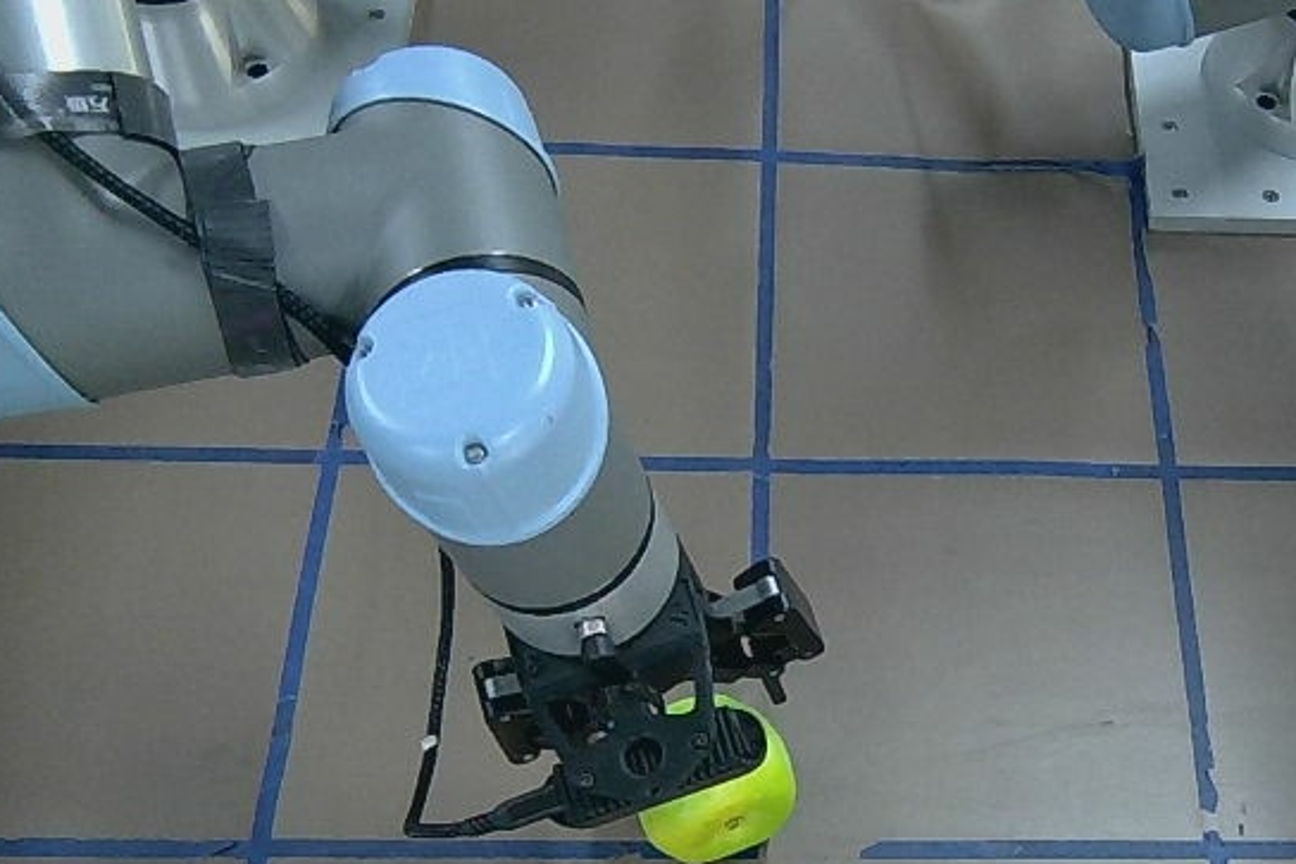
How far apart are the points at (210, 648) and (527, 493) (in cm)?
45.6
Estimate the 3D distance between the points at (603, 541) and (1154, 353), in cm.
54.2
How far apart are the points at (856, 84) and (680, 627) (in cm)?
62.0
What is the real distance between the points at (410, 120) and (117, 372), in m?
0.13
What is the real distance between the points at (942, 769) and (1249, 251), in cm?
42.5
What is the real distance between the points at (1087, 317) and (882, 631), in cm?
26.3
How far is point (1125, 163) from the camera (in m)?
1.09
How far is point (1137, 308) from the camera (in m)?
1.04
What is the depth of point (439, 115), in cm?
57.4
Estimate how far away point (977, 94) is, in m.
1.12
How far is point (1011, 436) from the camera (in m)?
0.99
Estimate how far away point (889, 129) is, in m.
1.11
